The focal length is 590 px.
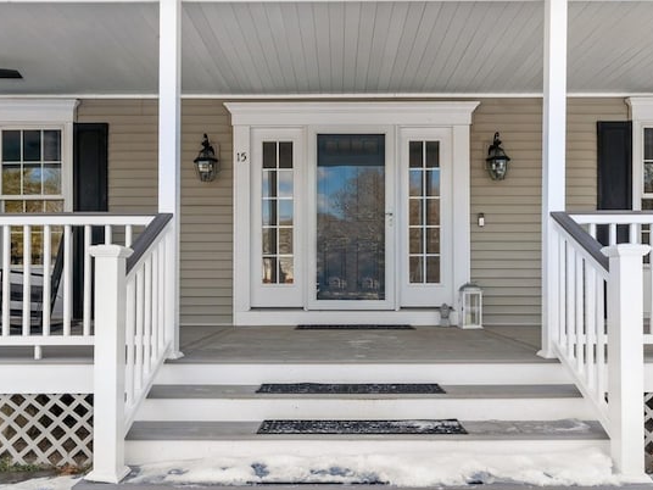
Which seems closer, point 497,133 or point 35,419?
point 35,419

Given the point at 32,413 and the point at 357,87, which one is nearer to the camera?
the point at 32,413

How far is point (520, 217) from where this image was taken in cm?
576

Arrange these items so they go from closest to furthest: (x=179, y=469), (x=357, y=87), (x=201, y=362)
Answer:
(x=179, y=469) → (x=201, y=362) → (x=357, y=87)

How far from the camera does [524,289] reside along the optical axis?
18.9ft

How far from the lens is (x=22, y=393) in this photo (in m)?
3.37

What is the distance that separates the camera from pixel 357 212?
19.0 feet

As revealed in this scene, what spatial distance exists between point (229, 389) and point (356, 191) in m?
2.92

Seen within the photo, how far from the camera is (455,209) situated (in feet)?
18.7

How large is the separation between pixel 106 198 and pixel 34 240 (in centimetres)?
84

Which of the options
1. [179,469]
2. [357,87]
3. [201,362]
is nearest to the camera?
[179,469]

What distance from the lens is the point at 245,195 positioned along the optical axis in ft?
18.9

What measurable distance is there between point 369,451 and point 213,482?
74cm

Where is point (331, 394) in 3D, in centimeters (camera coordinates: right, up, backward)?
(3, -80, -316)

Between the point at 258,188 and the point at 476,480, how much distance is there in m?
3.82

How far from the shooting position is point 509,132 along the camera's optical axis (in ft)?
18.9

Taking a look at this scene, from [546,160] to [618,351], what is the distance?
1.41m

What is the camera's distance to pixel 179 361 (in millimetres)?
3484

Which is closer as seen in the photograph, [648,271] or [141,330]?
[141,330]

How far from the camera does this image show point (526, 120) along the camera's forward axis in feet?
18.9

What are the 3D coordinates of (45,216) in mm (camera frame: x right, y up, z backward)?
(-1609, 165, -3421)

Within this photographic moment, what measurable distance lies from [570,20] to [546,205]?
1427 mm

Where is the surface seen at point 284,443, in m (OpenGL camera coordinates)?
(-0.20, -0.94, -2.83)
